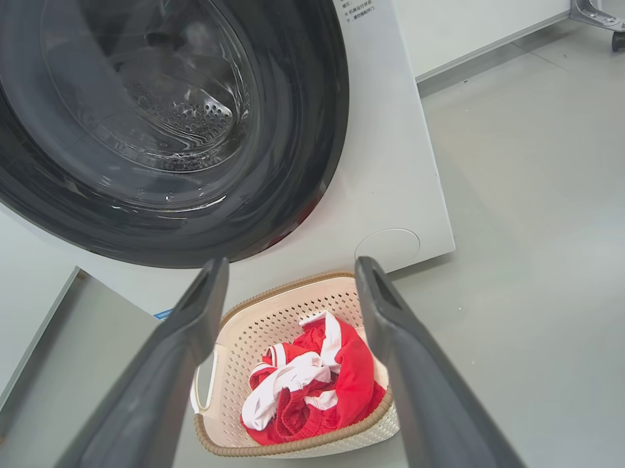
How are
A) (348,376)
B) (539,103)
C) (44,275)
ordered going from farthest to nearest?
(44,275), (539,103), (348,376)

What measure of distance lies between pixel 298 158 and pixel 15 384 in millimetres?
1362

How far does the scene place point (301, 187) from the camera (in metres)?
0.461

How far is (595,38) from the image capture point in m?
0.928

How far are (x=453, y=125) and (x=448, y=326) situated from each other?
2.125 ft

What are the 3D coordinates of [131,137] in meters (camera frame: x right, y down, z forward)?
(-0.266, -0.142, 0.473)

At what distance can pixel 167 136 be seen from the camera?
1.567 feet

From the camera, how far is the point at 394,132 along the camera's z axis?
17.39 inches

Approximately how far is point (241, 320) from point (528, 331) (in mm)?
451

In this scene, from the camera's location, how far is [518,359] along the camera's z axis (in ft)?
1.452

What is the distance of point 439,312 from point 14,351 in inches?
51.12

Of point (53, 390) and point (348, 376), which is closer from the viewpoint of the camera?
point (348, 376)

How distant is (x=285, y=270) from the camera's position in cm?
58.2

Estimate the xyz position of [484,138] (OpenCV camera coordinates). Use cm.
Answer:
(43.5, -24.1, 83.9)

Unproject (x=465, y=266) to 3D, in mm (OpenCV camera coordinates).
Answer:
(283, 60, 593)

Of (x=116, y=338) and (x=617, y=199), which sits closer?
(x=617, y=199)

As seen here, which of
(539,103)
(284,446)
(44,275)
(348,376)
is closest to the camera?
(284,446)

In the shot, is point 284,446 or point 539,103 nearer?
point 284,446

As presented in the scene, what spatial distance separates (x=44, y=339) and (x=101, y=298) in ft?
0.958

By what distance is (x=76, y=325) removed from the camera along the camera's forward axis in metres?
1.124

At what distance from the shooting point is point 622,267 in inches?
18.38

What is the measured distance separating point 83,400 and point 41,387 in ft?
0.944

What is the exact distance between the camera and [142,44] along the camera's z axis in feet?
1.302
